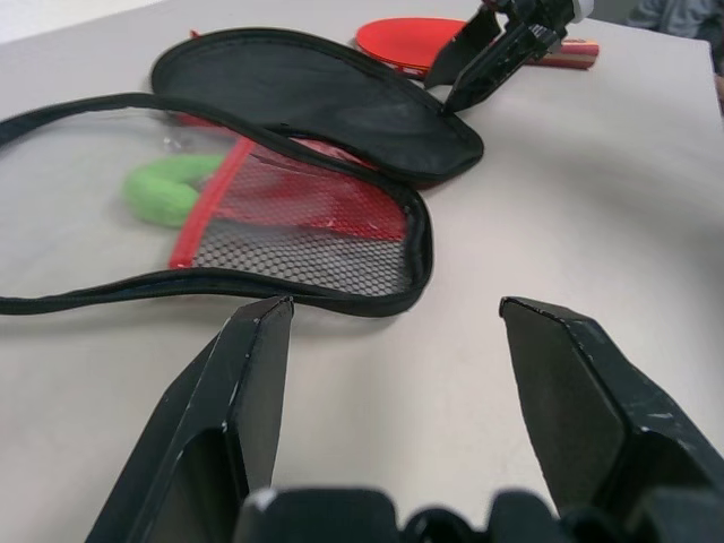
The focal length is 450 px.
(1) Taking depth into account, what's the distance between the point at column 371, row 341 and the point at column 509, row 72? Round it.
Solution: I'd say 23 centimeters.
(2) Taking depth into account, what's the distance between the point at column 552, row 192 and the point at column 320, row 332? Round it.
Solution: I'd say 20 centimeters.
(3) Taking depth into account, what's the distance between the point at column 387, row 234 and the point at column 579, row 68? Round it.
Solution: I'd say 38 centimeters.
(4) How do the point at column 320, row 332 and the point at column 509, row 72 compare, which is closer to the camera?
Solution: The point at column 320, row 332, I think.
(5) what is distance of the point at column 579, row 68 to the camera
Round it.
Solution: Depth: 47 centimeters.
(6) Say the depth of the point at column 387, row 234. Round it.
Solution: Close to 24 centimeters.
